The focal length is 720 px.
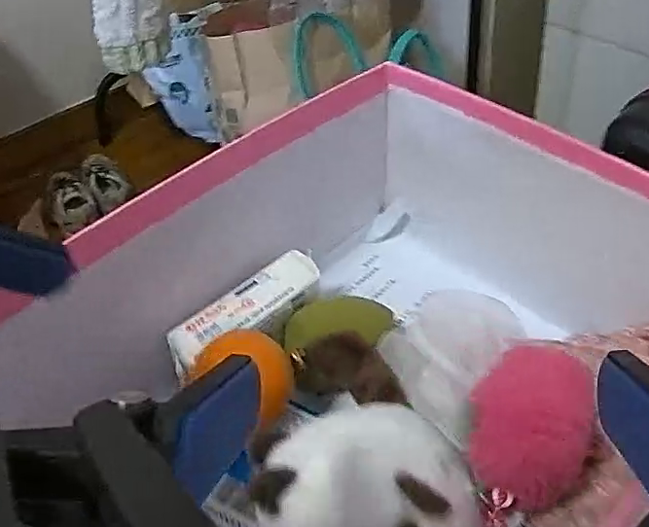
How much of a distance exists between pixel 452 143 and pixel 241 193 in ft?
0.349

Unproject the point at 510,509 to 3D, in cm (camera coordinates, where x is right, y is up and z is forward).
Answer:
(6.0, -8.3, 22.7)

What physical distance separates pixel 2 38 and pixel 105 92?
30.4 centimetres

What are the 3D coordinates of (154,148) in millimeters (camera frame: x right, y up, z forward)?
(-411, 268, 1690)

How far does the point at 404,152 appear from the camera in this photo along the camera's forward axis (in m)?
0.378

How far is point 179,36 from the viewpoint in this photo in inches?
51.45

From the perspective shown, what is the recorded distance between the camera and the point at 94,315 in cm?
28.6

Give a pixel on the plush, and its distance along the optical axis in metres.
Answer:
(370, 490), 0.207 metres

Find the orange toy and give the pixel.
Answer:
[272,377]

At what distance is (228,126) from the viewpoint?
1.223m

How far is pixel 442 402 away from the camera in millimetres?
263

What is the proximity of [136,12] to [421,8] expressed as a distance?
1.828ft

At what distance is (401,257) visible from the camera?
40.1cm

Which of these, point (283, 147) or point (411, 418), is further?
point (283, 147)

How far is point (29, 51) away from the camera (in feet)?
4.949

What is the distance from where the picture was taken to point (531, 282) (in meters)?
0.353

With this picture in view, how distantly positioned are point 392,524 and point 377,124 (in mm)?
221

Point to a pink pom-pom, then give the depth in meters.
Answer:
(530, 432), 0.228 meters

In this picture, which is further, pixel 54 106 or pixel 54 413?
pixel 54 106

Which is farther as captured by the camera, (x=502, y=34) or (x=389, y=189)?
(x=502, y=34)
